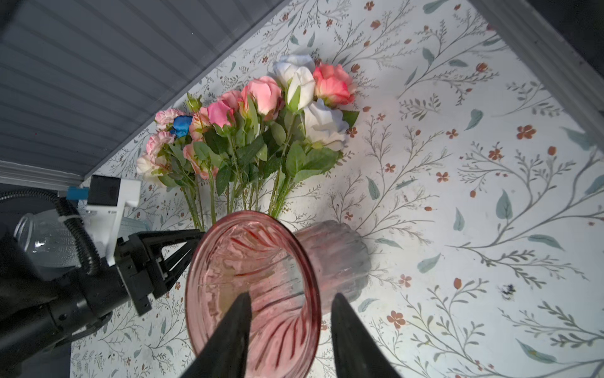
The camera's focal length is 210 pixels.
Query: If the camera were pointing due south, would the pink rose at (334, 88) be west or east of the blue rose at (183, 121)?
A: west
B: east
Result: A
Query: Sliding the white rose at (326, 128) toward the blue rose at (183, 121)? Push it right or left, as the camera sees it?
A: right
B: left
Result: B
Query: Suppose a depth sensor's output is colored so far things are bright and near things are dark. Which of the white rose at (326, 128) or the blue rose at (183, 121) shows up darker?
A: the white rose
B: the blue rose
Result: A
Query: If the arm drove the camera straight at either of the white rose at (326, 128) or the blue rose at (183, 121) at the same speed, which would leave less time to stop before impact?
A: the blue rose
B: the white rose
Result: B
